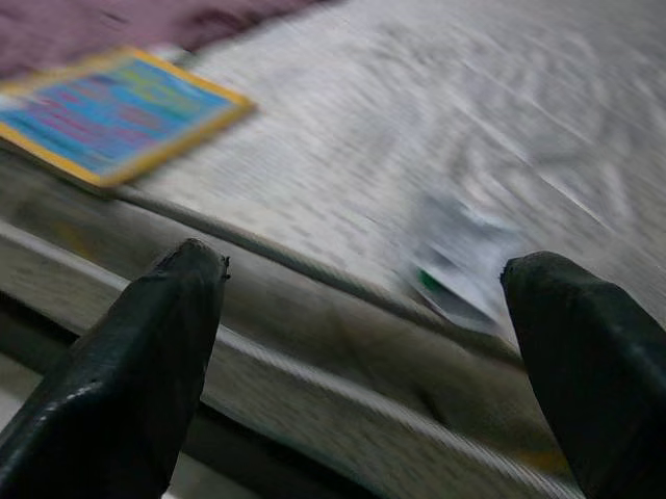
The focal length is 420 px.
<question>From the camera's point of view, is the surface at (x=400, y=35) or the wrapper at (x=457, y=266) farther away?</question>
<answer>surface at (x=400, y=35)</answer>
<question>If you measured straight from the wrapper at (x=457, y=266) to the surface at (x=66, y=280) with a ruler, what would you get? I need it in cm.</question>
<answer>31.2</answer>
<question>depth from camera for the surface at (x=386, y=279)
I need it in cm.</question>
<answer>25.9</answer>
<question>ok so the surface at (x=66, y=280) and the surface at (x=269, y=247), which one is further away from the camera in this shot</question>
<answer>surface at (x=66, y=280)</answer>
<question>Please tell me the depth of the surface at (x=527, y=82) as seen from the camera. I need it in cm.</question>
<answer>52.9</answer>
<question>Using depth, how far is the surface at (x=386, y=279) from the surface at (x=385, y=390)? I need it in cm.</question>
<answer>6.7</answer>
